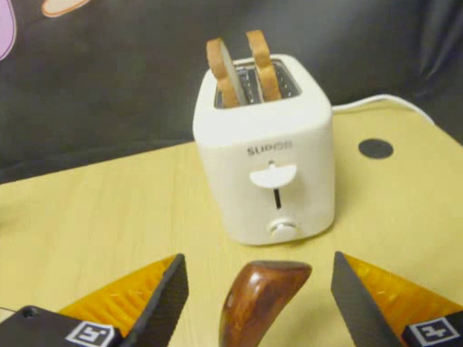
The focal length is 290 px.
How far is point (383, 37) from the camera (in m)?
0.51
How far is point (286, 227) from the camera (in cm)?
27.8
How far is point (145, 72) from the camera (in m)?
0.54
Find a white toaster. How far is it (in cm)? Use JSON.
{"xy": [263, 139], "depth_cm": 22.6}
